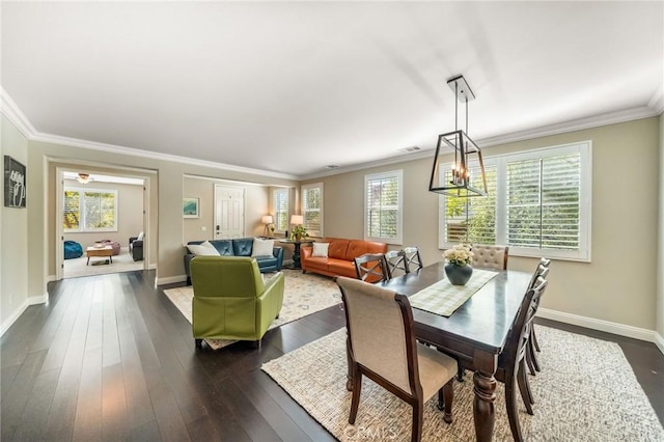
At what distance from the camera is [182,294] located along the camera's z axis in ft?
14.0

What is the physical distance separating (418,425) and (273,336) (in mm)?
1886

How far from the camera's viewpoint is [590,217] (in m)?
3.02

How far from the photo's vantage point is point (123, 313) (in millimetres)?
3408

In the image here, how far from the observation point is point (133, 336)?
2771 mm

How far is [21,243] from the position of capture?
131 inches

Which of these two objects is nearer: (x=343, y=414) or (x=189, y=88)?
(x=343, y=414)

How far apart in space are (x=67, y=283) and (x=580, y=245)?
8.55m

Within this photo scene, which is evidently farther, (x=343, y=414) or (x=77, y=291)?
(x=77, y=291)

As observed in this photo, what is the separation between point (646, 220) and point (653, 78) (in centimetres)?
156

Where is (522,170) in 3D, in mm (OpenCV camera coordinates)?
(2700, -713, 3492)

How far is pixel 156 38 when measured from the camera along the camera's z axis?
1692mm

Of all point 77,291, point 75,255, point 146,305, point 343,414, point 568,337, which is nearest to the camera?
point 343,414

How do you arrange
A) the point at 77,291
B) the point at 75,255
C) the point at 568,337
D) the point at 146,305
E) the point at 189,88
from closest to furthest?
the point at 189,88 → the point at 568,337 → the point at 146,305 → the point at 77,291 → the point at 75,255

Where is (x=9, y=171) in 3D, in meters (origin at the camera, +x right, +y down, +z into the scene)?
(-3.77, -0.58, 2.88)

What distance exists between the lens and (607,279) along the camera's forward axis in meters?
2.96

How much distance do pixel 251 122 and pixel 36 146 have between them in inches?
132

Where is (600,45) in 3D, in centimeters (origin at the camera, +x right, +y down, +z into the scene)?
(188, -124, 173)

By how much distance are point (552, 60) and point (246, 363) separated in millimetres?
3614

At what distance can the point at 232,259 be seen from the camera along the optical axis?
239 centimetres

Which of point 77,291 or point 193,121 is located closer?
point 193,121

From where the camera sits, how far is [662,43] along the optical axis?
170 centimetres

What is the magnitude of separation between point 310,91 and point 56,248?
6.57 meters
